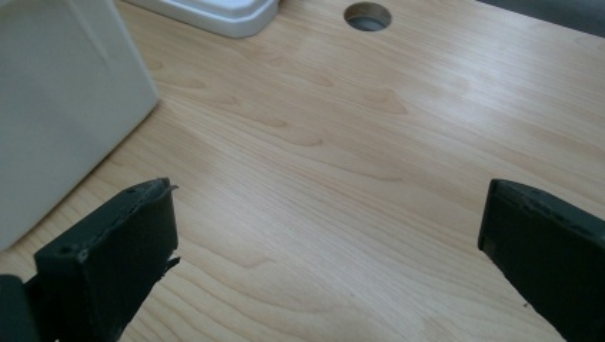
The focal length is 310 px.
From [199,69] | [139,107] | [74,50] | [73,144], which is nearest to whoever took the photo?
[74,50]

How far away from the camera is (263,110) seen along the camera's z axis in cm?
25.5

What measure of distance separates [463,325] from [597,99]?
0.762 ft

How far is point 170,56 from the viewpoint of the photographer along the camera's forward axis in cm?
28.8

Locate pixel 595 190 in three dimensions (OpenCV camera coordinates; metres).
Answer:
(0.208, 0.014, 0.218)

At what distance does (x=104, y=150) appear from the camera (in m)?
0.23

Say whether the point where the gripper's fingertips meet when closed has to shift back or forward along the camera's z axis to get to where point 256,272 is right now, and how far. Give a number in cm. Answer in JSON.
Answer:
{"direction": "forward", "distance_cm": 7.9}

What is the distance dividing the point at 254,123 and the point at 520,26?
0.28 m

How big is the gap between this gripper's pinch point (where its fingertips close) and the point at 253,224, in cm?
10.7

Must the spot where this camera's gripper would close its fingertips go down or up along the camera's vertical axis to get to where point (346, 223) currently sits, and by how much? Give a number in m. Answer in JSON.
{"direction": "down", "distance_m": 0.028}

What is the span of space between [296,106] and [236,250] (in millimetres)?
125

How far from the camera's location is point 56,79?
0.570ft

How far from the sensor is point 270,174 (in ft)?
0.74

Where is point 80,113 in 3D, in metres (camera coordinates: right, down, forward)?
(-0.141, -0.037, 0.196)

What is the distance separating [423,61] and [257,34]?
6.24 inches

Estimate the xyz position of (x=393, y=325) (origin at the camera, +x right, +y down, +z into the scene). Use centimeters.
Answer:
(5.2, 8.9, 17.7)

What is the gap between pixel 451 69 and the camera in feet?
0.91

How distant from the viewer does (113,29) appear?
19.2cm

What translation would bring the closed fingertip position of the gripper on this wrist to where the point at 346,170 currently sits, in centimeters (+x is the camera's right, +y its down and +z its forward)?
(2.3, -0.7, 11.5)

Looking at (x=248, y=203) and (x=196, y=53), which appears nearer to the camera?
(x=248, y=203)

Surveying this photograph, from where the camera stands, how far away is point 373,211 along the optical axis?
0.21 metres

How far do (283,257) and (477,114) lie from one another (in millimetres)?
193

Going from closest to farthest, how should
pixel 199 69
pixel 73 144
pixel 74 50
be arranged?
pixel 74 50 < pixel 73 144 < pixel 199 69

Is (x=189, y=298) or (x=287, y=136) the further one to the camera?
(x=287, y=136)

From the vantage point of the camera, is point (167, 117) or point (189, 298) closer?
point (189, 298)

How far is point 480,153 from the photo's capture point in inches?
9.22

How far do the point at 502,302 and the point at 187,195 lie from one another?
0.693 feet
